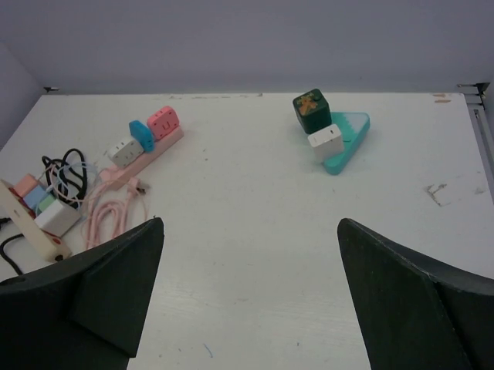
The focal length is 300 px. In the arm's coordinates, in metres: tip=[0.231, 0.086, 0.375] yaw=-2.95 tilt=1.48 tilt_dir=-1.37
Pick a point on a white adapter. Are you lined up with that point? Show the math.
White adapter: pixel (325, 141)
Going straight down, the gripper lands at: (291, 339)
Offset right in the picture ≈ 0.086 m
Offset up in the picture ≈ 0.297 m
Picture right, in the arm's axes = (cos(yaw), sin(yaw)) = (cos(-2.95), sin(-2.95)) = (-0.982, -0.190)
Picture up, in the arm's axes = (-sin(yaw), cos(yaw)) = (0.190, -0.982)
Move = offset right × picture right + offset up × picture up = 0.086 × (-0.982, -0.190) + 0.297 × (0.190, -0.982) = (-0.028, -0.308) m
Target = tip + move = (0.231, 0.086) + (-0.028, -0.308) = (0.203, -0.222) m
Distance to move = √((-0.028)² + (-0.308)²) = 0.309 m
Lined up (within 0.02 m)? 0.309 ≥ 0.02, so no
